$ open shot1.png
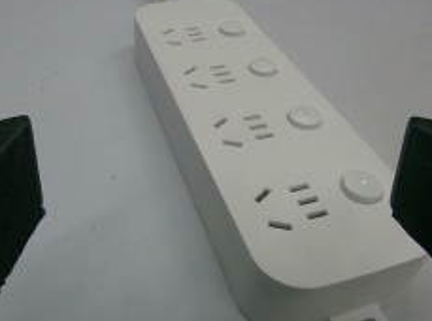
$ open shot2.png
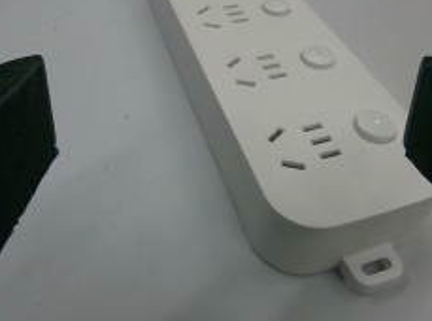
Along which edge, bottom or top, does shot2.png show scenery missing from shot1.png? bottom
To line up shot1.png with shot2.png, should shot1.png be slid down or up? up
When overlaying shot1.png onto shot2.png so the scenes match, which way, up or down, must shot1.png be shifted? up
